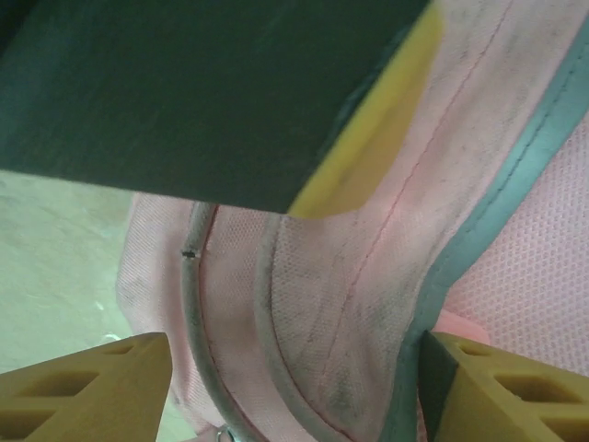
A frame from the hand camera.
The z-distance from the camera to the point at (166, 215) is 11.9 cm.
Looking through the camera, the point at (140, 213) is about 12.3 cm away.
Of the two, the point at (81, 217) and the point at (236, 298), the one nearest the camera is the point at (236, 298).
